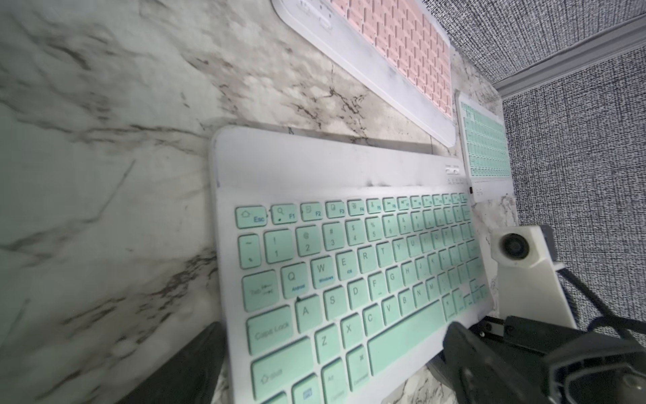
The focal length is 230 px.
fingertips—the pink keypad at [391, 23] distance? (Unit: mm)
238 millimetres.
